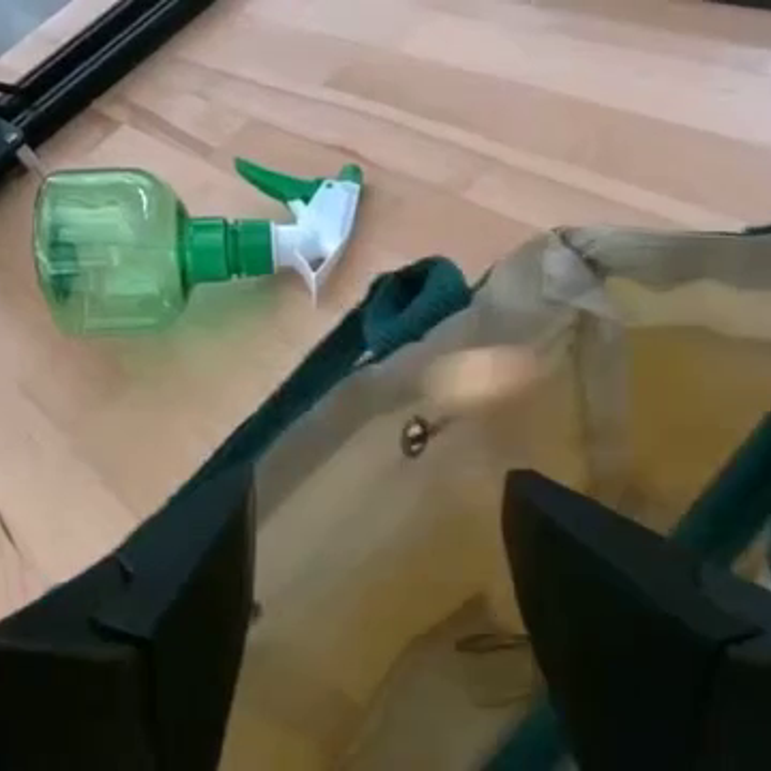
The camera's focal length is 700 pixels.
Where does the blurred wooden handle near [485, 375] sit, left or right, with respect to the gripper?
The blurred wooden handle near [485, 375] lies to the gripper's right.
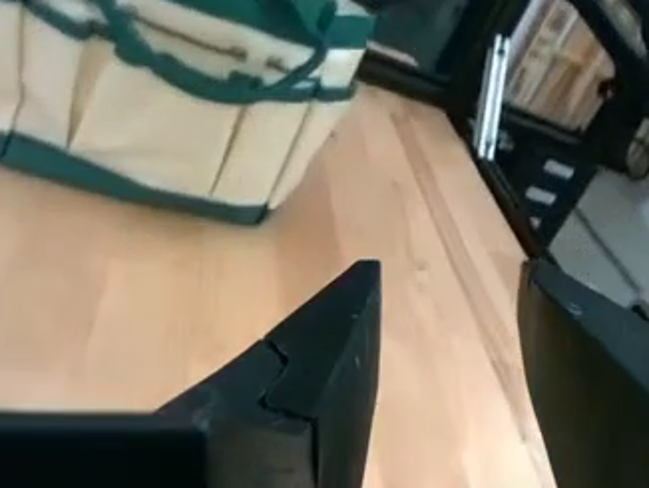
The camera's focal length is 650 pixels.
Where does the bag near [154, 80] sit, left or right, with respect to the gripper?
The bag near [154, 80] lies to the gripper's left.
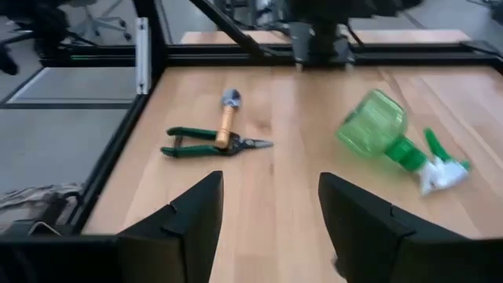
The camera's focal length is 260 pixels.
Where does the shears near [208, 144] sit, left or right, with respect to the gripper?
The shears near [208, 144] lies to the gripper's left.
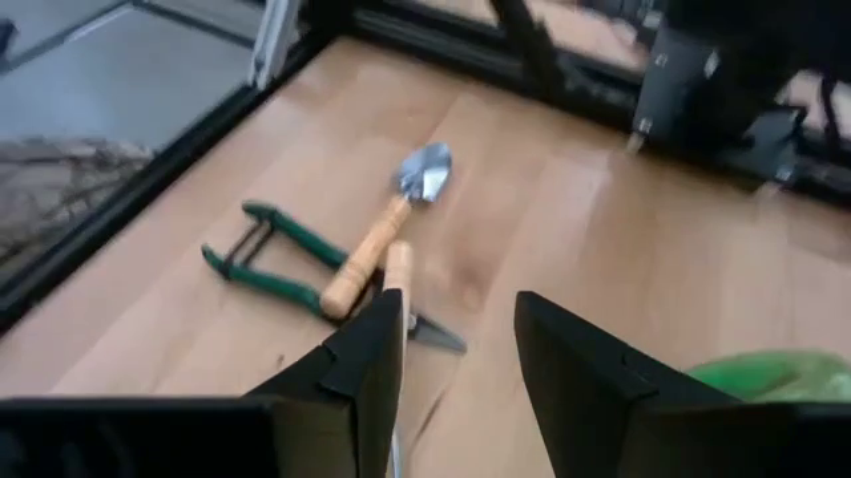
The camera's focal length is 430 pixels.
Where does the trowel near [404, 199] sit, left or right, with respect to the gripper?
The trowel near [404, 199] lies to the gripper's left.
